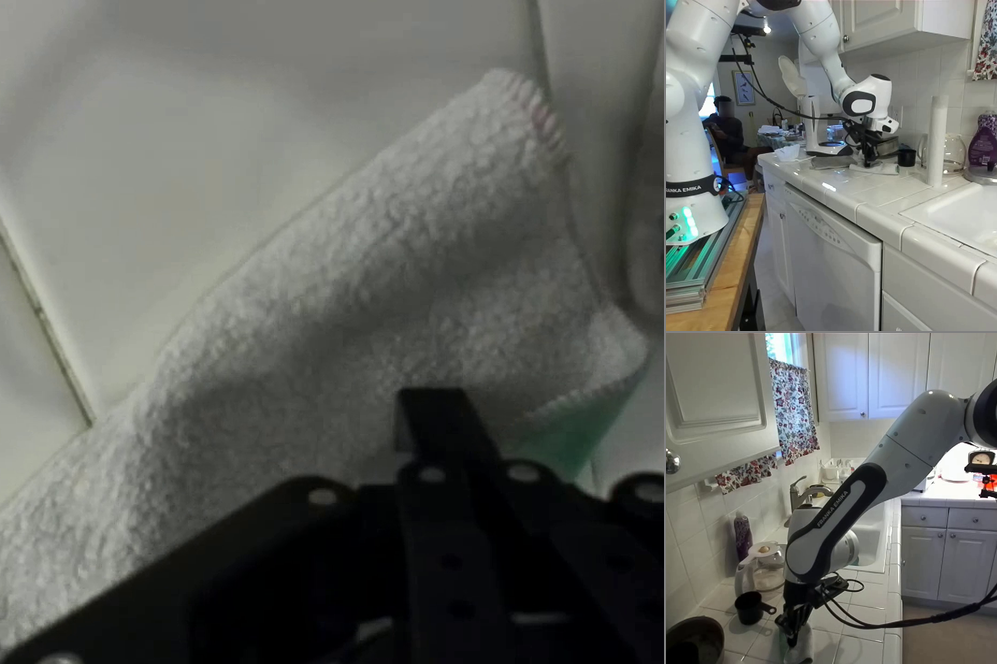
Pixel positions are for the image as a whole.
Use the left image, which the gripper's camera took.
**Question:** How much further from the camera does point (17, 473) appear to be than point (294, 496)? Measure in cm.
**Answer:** It's 3.3 centimeters farther away.

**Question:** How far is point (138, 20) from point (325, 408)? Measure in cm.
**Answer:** Somewhere around 8.0 centimeters.

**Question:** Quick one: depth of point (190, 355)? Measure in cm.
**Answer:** Point (190, 355) sits about 14.9 centimeters away.

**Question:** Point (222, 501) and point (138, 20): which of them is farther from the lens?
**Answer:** That would be point (222, 501).

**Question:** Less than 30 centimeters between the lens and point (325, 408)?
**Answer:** Yes

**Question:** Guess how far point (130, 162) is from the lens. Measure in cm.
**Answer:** Looks like 14.1 centimeters.

